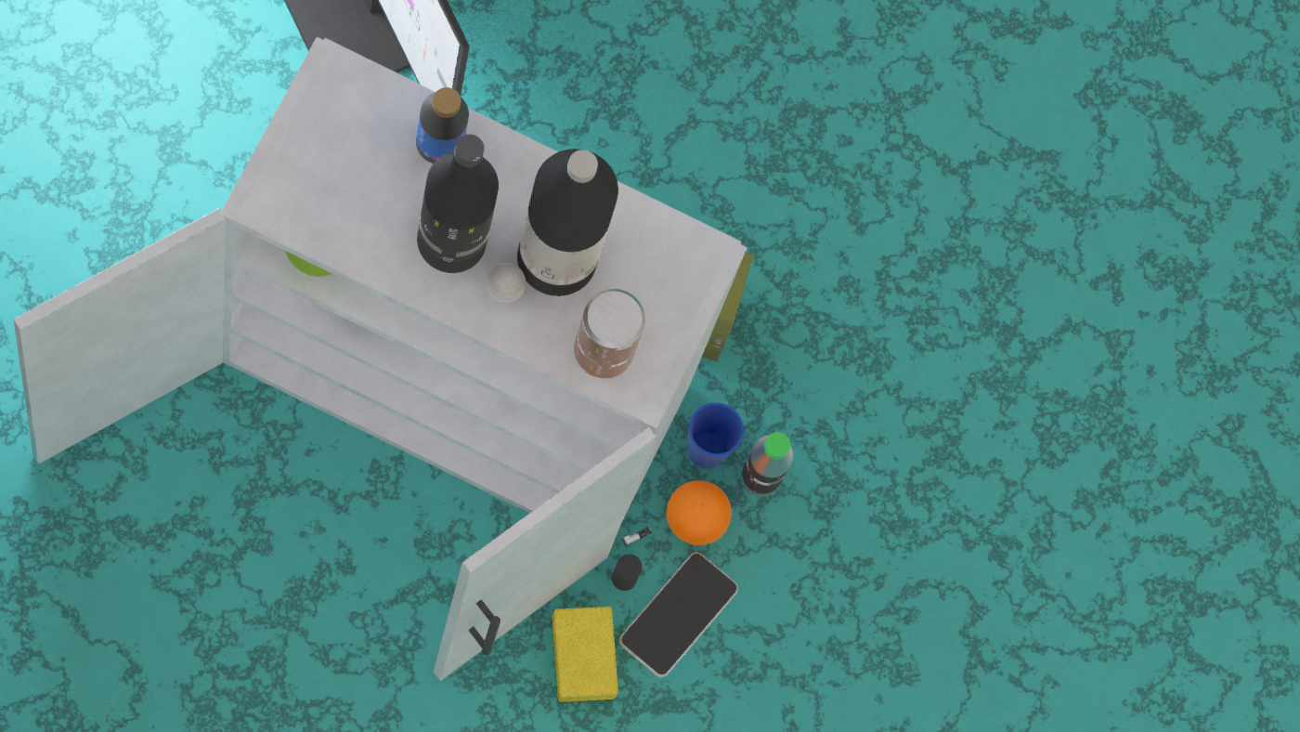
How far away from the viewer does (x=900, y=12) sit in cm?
518.1

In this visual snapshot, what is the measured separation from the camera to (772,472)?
4.875m

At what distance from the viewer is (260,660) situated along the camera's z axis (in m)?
4.857

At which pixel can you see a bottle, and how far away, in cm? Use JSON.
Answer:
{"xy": [566, 221], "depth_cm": 421.1}

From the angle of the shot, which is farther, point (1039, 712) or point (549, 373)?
point (1039, 712)

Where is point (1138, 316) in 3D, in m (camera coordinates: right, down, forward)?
(0.611, -0.062, 5.099)

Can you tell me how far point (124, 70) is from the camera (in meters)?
5.048

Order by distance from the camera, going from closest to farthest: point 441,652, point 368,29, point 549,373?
1. point 549,373
2. point 441,652
3. point 368,29

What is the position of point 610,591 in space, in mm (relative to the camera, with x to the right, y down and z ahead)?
(-48, 272, 4926)

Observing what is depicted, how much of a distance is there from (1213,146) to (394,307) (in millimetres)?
1195

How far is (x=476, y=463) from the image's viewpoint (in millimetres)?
4936

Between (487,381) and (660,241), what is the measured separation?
25.7cm

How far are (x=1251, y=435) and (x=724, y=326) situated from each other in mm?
696

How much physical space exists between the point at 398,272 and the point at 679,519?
2.071 feet

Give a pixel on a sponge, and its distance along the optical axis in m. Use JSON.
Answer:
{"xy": [584, 654], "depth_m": 4.862}

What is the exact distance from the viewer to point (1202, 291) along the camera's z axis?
5.118 m

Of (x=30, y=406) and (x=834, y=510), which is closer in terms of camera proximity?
(x=30, y=406)

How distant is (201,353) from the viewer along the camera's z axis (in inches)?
191.40

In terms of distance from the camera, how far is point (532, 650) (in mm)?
4895
